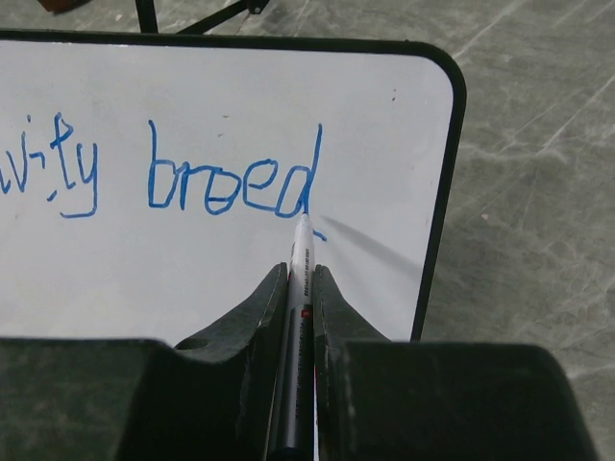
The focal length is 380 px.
1. Check the photo: how much farther is pixel [554, 269] than pixel [205, 365]?
~9.6 in
2. If I'm looking through this camera, how far away is pixel [110, 191]?
~8.9 in
3. Is pixel [193, 323] nearer than 5 in to the camera or not? Yes or no?
no
4. Camera-to-pixel [580, 251] range?
~11.2 in
5. Along the viewing direction, how far away is pixel [68, 53]?
~7.8 in
6. Based on this photo, what's the distance between pixel [580, 251] and pixel [68, 53]?
~14.2 in
7. Let me know the depth of pixel [316, 141].
~7.5 in
